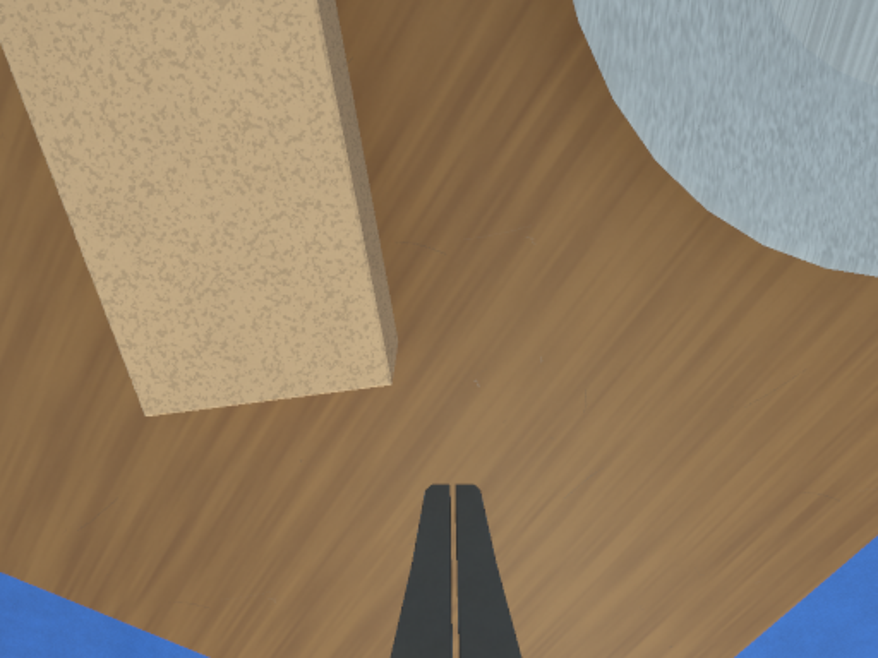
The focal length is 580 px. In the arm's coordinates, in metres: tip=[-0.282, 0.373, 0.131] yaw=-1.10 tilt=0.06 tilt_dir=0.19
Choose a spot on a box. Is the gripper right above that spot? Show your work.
Box: at (213, 191)
Spot straight below the gripper: (444, 309)
Gap right in the image ≈ -0.059 m
Gap up in the image ≈ 0.047 m
Image right, in the arm's axes = (cos(yaw), sin(yaw)) = (cos(-1.10), sin(-1.10)) = (0.454, -0.891)
Image up, in the arm's axes = (-sin(yaw), cos(yaw)) = (0.891, 0.454)
Move = gap right · image right + gap up · image up = -0.059 · (0.454, -0.891) + 0.047 · (0.891, 0.454) = (0.015, 0.074) m
Target = tip + move = (-0.282, 0.373) + (0.015, 0.074) = (-0.267, 0.447) m
Distance to move = √(0.015² + 0.074²) = 0.076 m
Lined up (within 0.02 m)? 0.076 ≥ 0.02, so no
